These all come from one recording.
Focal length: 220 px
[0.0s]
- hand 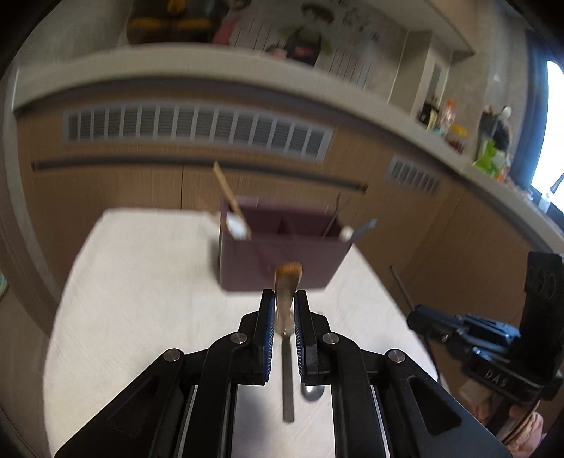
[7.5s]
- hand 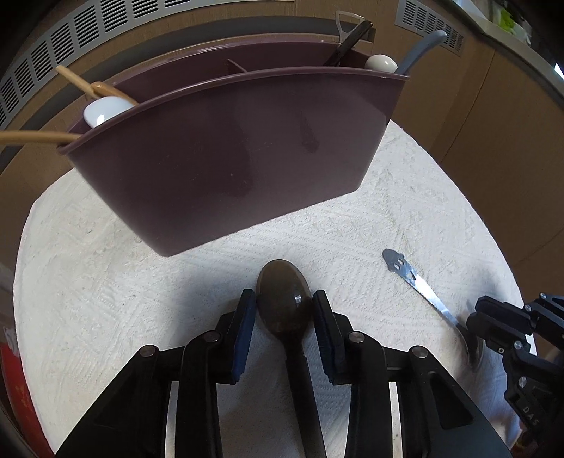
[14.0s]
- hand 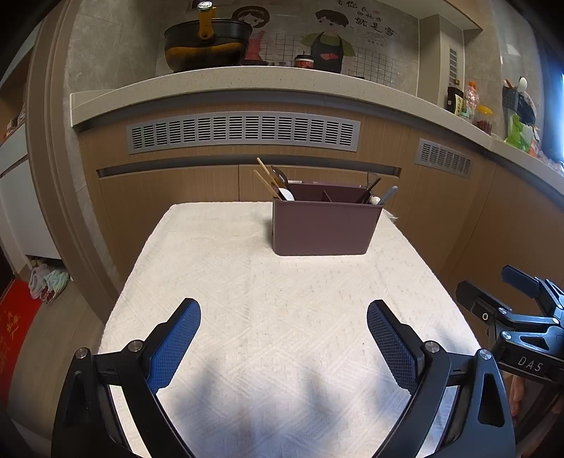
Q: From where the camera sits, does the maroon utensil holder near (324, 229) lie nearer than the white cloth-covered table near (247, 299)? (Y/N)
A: N.
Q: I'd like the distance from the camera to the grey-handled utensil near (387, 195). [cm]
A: It's 32 cm away.
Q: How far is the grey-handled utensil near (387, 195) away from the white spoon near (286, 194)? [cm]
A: Roughly 17 cm.
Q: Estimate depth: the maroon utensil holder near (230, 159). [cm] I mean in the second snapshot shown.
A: Looks like 9 cm.
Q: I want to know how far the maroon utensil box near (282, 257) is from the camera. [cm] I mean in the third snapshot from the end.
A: I'd estimate 28 cm.
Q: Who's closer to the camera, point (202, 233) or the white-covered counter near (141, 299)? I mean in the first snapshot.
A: The white-covered counter near (141, 299), by the look of it.
